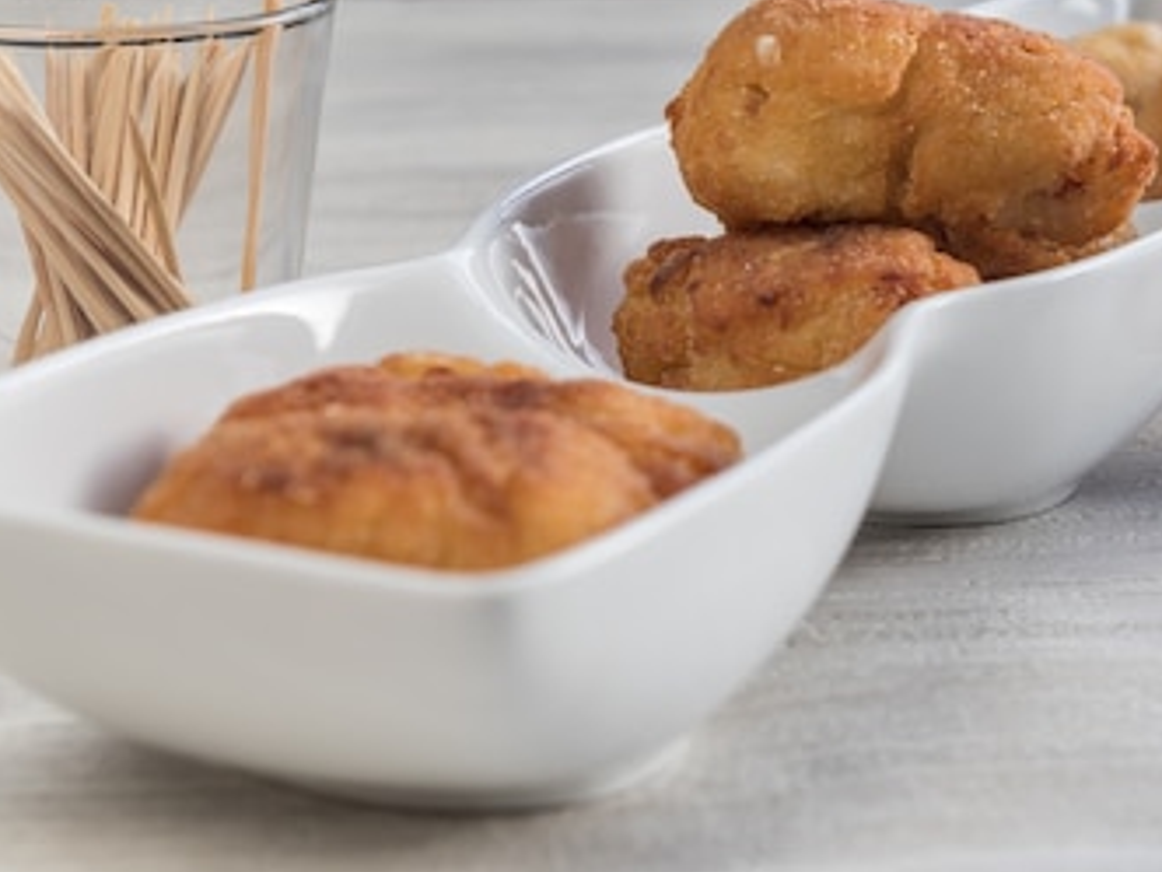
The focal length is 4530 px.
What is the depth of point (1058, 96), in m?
0.606
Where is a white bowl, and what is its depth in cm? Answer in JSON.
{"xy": [652, 576], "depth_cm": 49.8}
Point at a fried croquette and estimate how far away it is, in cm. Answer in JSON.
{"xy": [435, 460], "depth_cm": 50.8}
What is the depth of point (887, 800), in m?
0.526
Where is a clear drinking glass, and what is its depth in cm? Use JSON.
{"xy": [110, 134], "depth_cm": 62.1}
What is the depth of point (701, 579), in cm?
50.6
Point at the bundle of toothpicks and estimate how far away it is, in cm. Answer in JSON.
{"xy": [110, 162], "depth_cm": 62.3}
